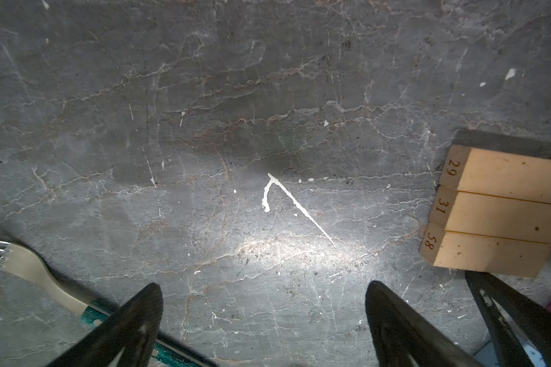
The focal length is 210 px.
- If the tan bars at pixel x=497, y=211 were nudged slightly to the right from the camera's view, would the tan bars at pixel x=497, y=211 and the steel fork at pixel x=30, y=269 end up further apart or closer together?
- further apart
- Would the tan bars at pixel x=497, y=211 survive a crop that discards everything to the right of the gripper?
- no
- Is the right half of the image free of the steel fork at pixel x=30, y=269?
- yes
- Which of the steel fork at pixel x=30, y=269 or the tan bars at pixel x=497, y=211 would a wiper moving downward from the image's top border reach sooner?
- the tan bars
